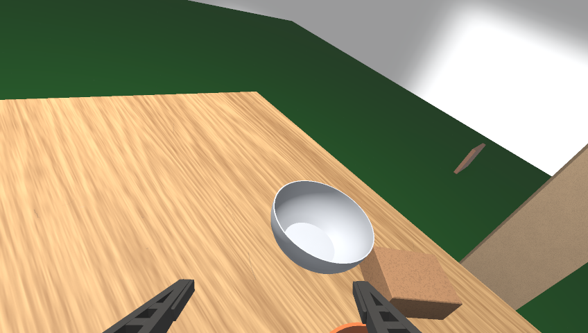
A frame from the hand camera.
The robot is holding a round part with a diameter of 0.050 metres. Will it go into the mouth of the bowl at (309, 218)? yes
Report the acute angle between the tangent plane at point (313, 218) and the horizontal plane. roughly 40 deg
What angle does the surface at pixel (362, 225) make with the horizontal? roughly 81 deg
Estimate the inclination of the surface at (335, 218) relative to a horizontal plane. roughly 52 deg
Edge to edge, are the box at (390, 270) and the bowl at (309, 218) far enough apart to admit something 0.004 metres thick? yes
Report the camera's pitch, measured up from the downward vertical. roughly 57 deg
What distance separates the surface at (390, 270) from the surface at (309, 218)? roughly 0.096 metres
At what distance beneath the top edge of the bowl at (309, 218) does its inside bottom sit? roughly 0.040 metres
